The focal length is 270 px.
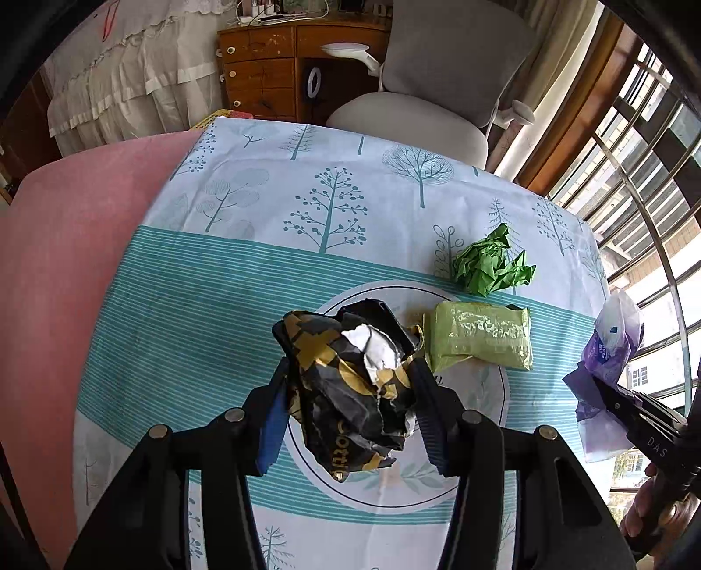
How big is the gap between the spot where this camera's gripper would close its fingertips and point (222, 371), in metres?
0.125

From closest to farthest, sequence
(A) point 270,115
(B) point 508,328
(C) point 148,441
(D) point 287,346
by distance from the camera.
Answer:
(C) point 148,441 < (D) point 287,346 < (B) point 508,328 < (A) point 270,115

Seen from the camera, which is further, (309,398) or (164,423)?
(164,423)

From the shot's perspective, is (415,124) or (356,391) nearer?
(356,391)

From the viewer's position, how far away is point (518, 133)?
2.128 ft

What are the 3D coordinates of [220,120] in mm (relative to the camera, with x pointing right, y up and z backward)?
(-202, 276, -321)

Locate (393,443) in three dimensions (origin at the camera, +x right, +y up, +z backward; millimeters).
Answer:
(17, -58, -94)

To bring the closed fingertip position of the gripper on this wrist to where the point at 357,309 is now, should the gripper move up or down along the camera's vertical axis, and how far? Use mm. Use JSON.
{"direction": "up", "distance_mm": 29}

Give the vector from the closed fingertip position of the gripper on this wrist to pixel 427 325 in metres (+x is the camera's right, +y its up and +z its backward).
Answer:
(0.064, 0.011, -0.083)

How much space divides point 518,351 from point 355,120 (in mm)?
727

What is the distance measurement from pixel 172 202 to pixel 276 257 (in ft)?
0.543

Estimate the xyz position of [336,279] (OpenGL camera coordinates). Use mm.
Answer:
(-11, 15, -239)

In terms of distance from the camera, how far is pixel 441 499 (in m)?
0.167

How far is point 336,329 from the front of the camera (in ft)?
0.344

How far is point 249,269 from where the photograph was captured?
0.769 feet

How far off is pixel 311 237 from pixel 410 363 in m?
0.182

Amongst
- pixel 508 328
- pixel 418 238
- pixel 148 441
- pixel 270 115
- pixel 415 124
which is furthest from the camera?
pixel 270 115

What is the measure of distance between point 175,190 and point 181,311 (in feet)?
0.554

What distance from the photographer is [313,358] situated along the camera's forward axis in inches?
3.76

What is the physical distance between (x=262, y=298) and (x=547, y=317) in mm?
300

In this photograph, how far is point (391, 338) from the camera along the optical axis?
108 millimetres

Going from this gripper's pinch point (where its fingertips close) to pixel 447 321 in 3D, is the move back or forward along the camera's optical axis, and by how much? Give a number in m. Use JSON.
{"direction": "forward", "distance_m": 0.073}

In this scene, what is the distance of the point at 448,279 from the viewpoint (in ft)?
0.818

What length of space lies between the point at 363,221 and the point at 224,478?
9.96 inches

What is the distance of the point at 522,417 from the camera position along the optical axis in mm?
199

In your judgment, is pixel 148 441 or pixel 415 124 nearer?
pixel 148 441

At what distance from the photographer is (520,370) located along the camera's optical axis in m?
0.218
